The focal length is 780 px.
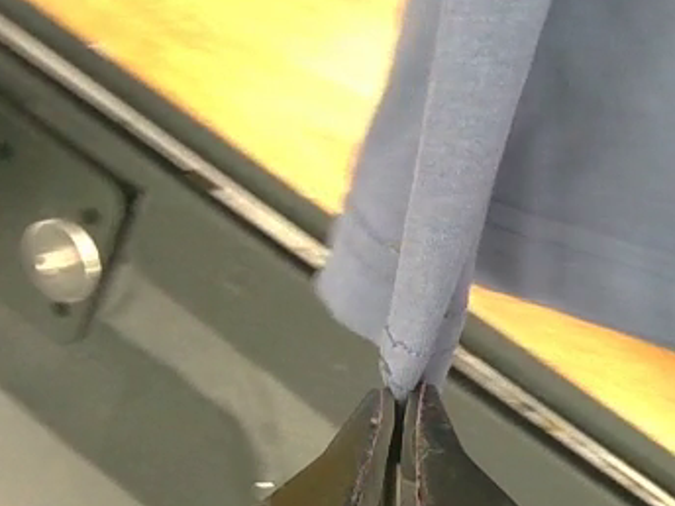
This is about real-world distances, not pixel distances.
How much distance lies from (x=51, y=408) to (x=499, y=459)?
18.0 centimetres

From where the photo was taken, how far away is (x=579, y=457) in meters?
0.22

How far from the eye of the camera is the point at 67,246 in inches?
11.02

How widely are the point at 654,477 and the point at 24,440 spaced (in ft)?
0.81

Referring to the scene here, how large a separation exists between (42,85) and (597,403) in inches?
8.06

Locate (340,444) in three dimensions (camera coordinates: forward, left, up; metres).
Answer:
(0.112, -0.001, -0.028)

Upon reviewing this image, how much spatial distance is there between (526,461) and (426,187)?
0.11m

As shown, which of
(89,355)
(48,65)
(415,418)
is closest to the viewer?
(415,418)

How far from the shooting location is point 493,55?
0.16 m

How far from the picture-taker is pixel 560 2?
7.35 inches

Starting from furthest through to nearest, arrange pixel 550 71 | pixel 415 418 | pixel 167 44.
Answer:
1. pixel 167 44
2. pixel 550 71
3. pixel 415 418

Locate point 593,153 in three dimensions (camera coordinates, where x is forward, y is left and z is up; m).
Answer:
(0.194, -0.066, 0.025)

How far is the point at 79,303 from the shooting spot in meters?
0.29

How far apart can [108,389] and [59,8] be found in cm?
13.2

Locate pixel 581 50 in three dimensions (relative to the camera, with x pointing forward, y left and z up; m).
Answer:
(0.189, -0.060, 0.050)

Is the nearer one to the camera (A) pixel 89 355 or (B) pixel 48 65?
(B) pixel 48 65

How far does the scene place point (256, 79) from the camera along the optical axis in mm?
233

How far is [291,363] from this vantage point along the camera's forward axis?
25.4cm

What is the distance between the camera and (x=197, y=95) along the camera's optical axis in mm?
244

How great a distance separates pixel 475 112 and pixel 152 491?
21.1cm

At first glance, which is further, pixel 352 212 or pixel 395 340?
pixel 352 212

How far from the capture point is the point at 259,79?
9.16 inches
